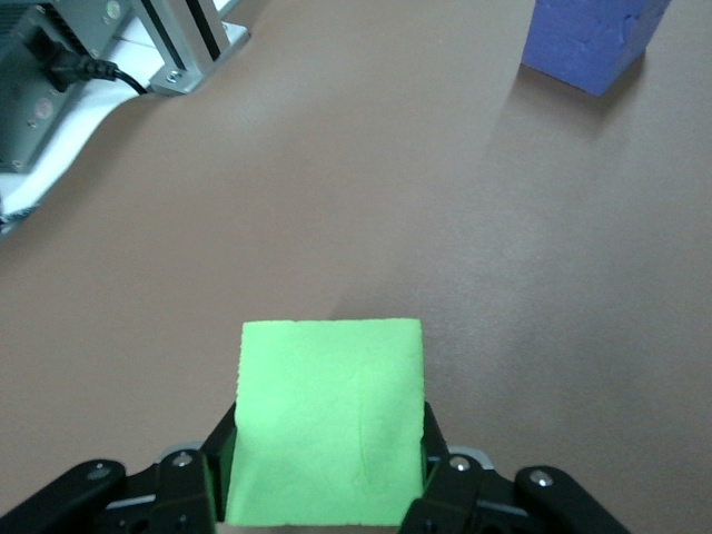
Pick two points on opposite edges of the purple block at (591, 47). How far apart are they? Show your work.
True size ~ 7.4 cm
Edge pixels: (525, 47), (645, 47)
Apparent size = 645 - 525 = 120 px
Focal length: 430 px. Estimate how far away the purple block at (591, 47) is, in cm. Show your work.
Distance from the camera = focal length * true size / apparent size = 430 * 7.4 / 120 = 26.5 cm
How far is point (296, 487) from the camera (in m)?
0.123
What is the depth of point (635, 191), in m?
0.239
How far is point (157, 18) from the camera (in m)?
0.291
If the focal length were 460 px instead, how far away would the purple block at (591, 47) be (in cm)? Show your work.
Distance from the camera = focal length * true size / apparent size = 460 * 7.4 / 120 = 28.4 cm
